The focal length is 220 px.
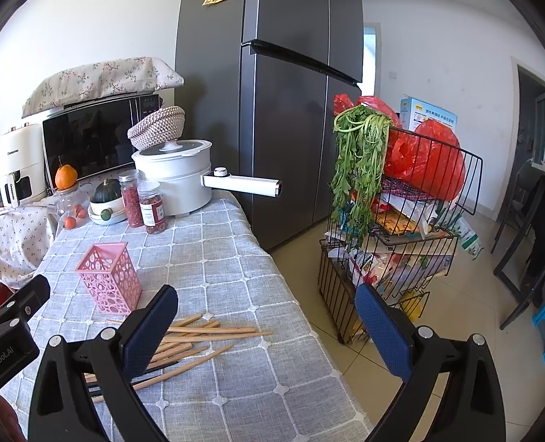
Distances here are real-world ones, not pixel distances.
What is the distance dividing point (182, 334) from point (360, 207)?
1.158ft

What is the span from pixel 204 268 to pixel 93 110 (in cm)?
64.2

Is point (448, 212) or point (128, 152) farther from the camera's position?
point (128, 152)

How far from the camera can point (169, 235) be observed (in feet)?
1.612

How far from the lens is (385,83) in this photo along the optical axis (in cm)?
205.2

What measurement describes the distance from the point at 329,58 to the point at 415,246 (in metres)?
0.825

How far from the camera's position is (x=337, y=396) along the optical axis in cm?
19.1

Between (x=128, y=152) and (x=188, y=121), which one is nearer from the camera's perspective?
(x=128, y=152)

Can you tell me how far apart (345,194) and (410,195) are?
13.4 cm

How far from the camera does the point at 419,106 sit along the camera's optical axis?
0.693 metres

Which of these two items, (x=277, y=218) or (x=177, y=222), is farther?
(x=277, y=218)

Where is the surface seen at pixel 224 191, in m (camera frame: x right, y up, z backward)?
(-0.160, 0.099, -0.723)

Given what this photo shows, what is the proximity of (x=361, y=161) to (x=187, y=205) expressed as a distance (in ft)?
1.443

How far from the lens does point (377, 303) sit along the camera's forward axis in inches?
3.42

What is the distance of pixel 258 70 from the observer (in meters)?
0.543

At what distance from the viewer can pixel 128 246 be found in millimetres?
439

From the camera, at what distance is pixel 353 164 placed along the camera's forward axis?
35.8 cm

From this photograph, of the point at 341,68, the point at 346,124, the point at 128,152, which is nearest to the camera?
the point at 346,124

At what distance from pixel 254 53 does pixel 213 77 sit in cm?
22.7

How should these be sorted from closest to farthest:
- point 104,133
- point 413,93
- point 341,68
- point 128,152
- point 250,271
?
point 250,271 → point 104,133 → point 128,152 → point 341,68 → point 413,93

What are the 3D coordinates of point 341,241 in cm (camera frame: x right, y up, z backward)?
(18.4, -5.5, -56.3)

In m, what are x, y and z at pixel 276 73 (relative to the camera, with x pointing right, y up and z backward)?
(0.015, 0.472, -0.591)

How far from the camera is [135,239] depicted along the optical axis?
1.528 ft
